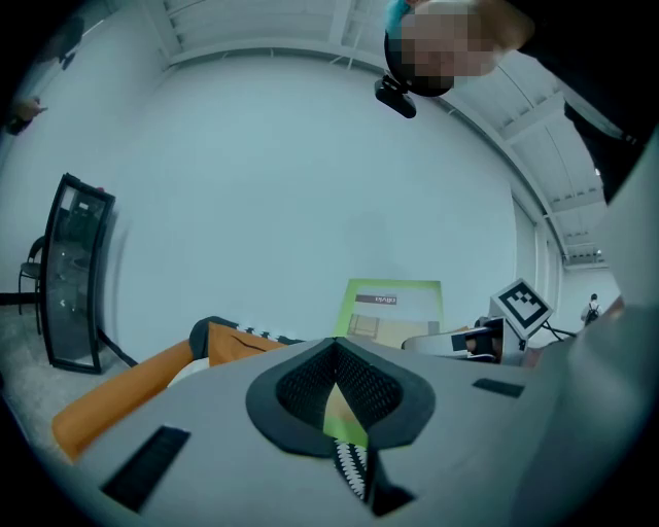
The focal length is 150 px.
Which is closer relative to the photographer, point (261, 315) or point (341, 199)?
point (261, 315)

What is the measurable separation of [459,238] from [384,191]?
571 millimetres

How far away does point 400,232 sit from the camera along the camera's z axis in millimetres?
734

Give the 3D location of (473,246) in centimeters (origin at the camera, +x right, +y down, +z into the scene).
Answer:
(94.3, -9.9, 82.1)

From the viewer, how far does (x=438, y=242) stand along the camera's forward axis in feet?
2.52

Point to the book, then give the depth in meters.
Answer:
[396,309], 0.221 meters

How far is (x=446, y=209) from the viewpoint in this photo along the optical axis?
2.621ft

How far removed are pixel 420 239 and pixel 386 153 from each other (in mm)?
527

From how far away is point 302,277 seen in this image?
0.65m

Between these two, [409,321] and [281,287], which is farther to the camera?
[281,287]

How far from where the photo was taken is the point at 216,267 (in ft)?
1.94

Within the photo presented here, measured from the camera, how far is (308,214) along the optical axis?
0.67 m

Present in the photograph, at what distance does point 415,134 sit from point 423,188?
462mm

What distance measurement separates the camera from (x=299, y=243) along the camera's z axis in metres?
0.66

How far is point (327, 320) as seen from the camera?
648 millimetres

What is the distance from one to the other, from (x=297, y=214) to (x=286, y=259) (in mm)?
206

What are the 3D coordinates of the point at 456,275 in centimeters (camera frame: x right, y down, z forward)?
(74.4, 8.4, 77.7)

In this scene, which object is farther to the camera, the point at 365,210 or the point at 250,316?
the point at 365,210
